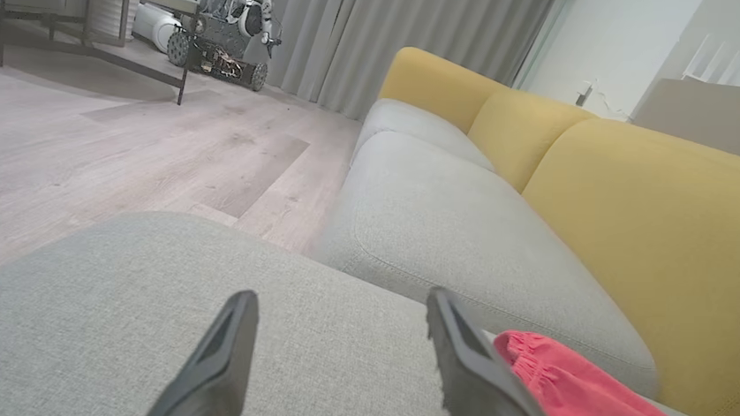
### camera to the spot at pixel [475, 34] distance pls
Answer in mm. Tell me briefly.
The range from the camera to the spot at pixel [475, 34] is 3549mm.

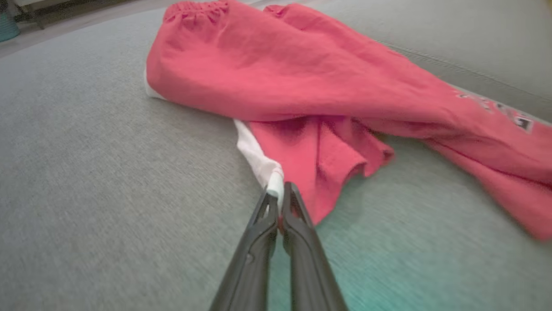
### camera to the spot at pixel [207, 66] distance pls
Answer in mm. Tell me briefly.
The range from the camera to the spot at pixel [207, 66] is 169mm.

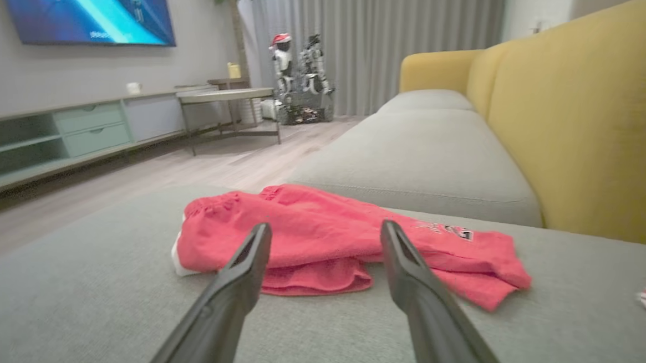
### camera to the garment @ [321, 231] distance pls
Answer in mm. Tell me briefly.
The range from the camera to the garment @ [321, 231] is 253mm.

